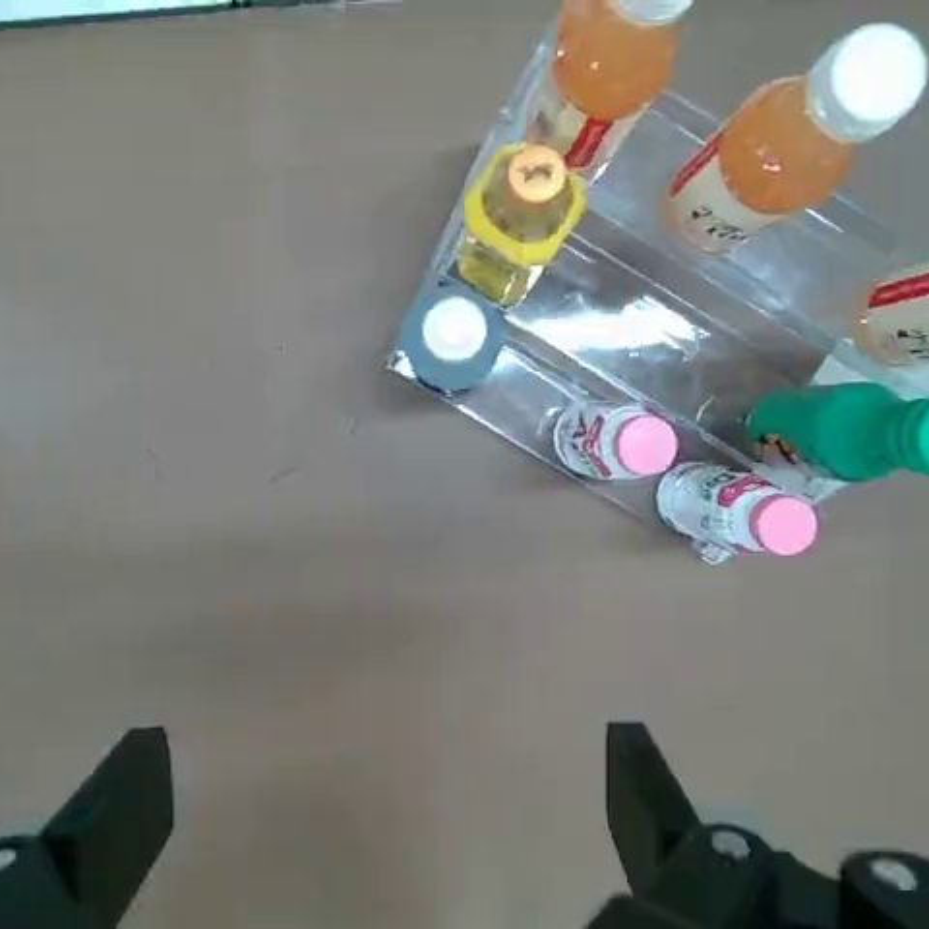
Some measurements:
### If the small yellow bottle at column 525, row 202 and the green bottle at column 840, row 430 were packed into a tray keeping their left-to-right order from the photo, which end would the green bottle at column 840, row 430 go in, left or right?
Right

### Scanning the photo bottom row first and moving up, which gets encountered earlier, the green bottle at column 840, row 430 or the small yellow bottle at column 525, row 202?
The green bottle

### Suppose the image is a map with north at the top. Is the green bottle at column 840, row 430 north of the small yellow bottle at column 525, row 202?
No

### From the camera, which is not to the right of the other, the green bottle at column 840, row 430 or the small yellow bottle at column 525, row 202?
The small yellow bottle

